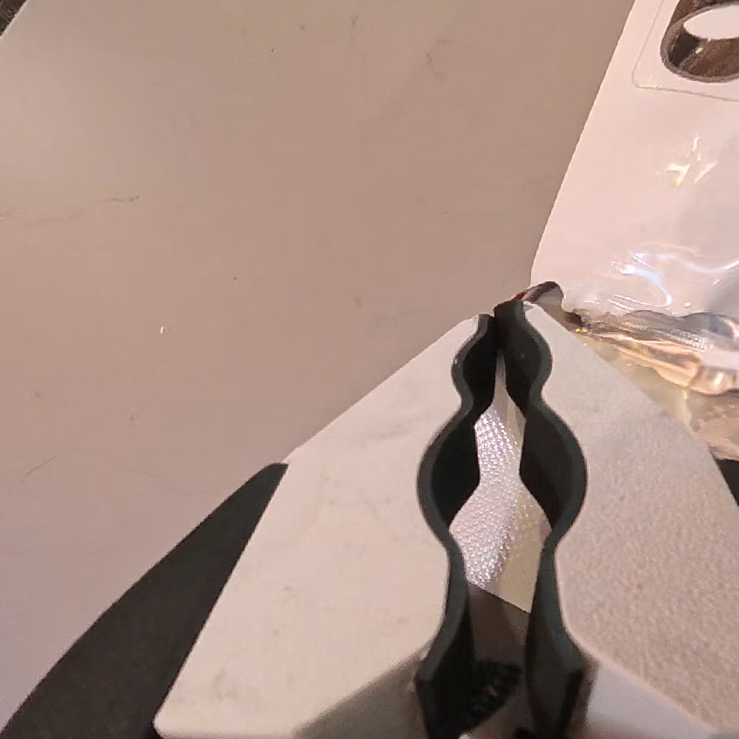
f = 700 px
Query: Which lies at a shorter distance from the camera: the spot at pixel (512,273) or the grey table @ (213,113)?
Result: The spot at pixel (512,273)
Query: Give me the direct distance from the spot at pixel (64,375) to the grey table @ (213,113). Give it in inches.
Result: Roughly 3.4 inches
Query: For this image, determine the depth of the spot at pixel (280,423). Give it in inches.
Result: Roughly 6.9 inches
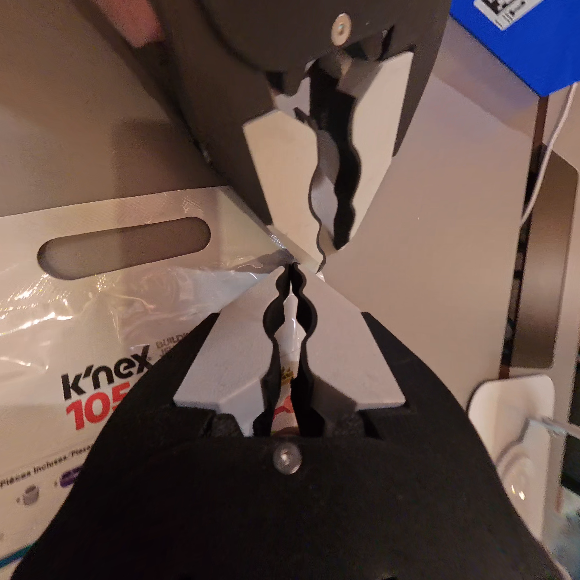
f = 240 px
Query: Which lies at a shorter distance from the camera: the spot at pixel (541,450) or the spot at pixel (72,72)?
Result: The spot at pixel (72,72)
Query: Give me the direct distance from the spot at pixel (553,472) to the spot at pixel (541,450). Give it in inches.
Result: Roughly 2.7 inches
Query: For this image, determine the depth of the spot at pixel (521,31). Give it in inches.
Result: Roughly 8.2 inches
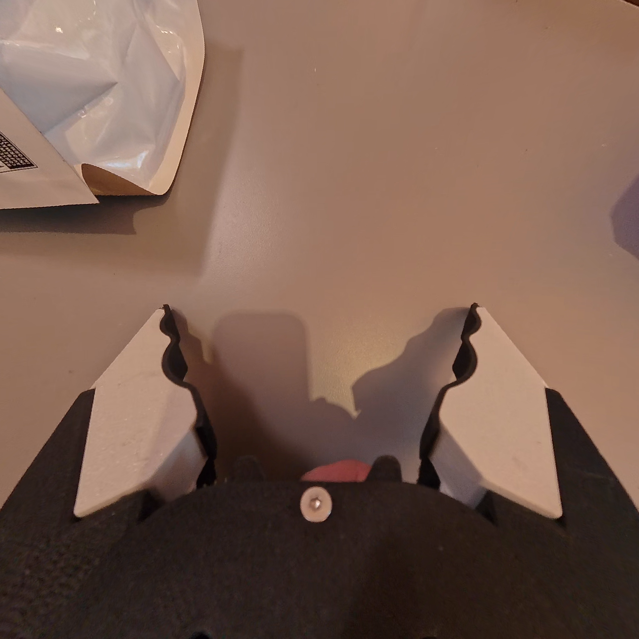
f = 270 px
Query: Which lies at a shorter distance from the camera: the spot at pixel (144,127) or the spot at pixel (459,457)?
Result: The spot at pixel (459,457)
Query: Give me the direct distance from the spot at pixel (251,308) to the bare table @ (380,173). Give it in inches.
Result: Roughly 4.2 inches
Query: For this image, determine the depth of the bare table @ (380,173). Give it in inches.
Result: Roughly 6.0 inches
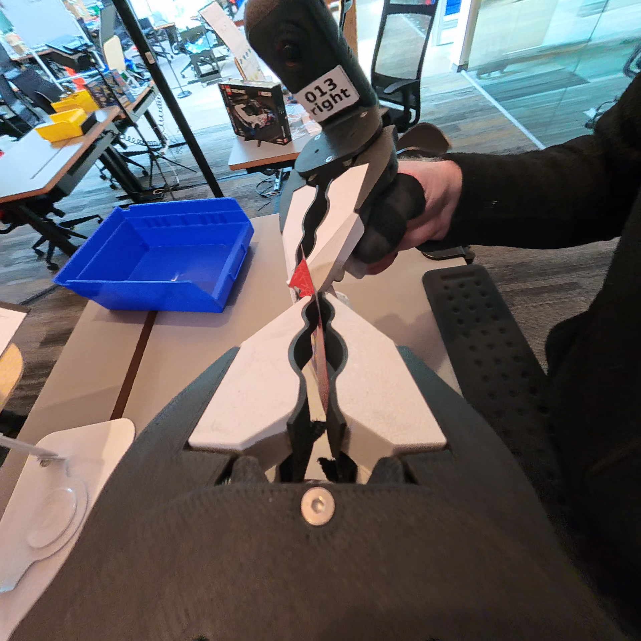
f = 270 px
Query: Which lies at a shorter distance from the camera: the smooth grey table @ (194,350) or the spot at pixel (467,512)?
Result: The spot at pixel (467,512)
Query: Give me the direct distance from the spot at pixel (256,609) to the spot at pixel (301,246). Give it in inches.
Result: Roughly 6.3 inches
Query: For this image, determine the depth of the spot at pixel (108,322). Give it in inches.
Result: Roughly 21.0 inches
